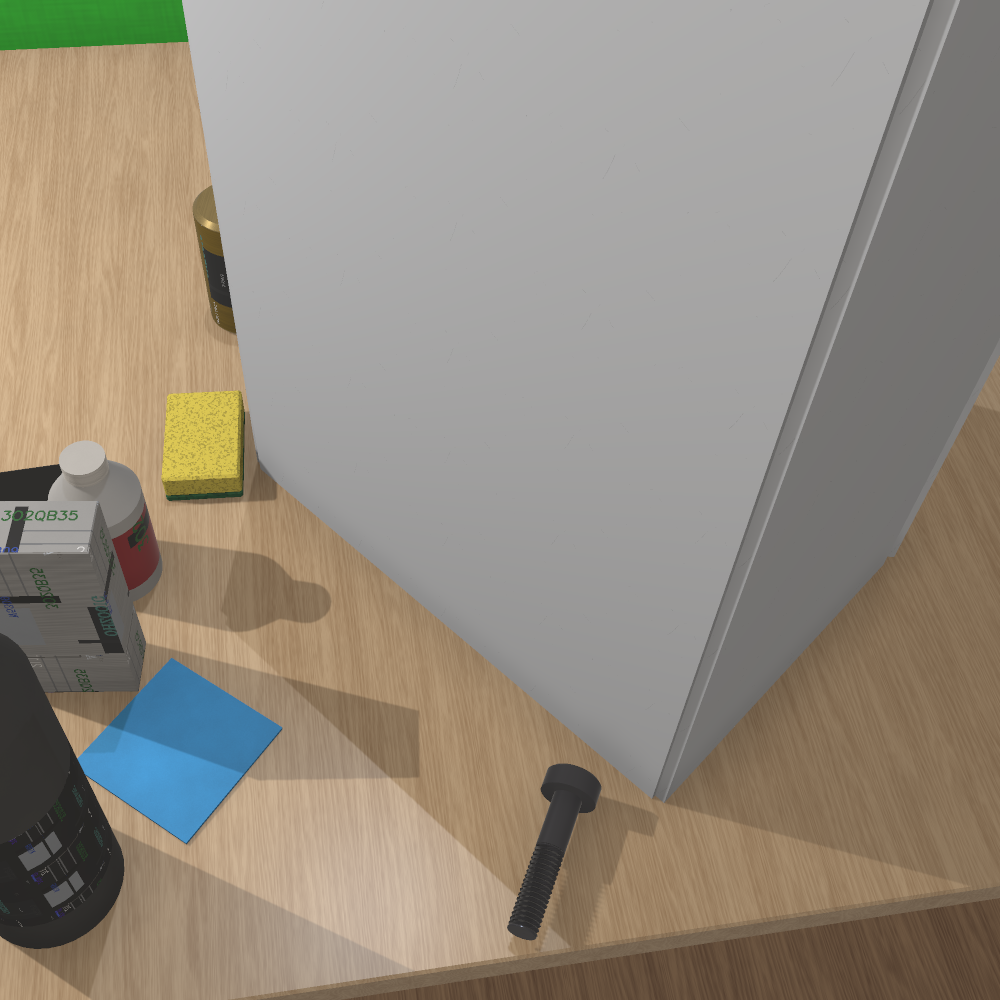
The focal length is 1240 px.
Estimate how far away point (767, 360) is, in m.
0.520
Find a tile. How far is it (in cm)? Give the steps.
Location: (178, 749)
Endpoints: (129, 804), (223, 691)
Size in the image = sqrt((223 - 129)^2 + (804 - 691)^2) = 147 px
Physical size ≈ 9.8 cm
Distance from the camera = focal length * physical size / size in the image = 1240 * 9.8 / 147 = 82.7 cm
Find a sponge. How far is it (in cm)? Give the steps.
Location: (204, 446)
Endpoints: (164, 446), (243, 446)
Size in the image = 243 - 164 = 79 px
Physical size ≈ 6.1 cm
Distance from the camera = focal length * physical size / size in the image = 1240 * 6.1 / 79 = 95.7 cm
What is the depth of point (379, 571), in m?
0.943
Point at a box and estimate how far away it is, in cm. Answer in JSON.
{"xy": [68, 597], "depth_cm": 77.3}
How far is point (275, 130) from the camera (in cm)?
68.9
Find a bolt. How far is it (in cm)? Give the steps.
Location: (552, 842)
Endpoints: (521, 937), (578, 766)
Size in the image = sqrt((578 - 521)^2 + (937 - 766)^2) = 180 px
Physical size ≈ 11.3 cm
Distance from the camera = focal length * physical size / size in the image = 1240 * 11.3 / 180 = 77.8 cm
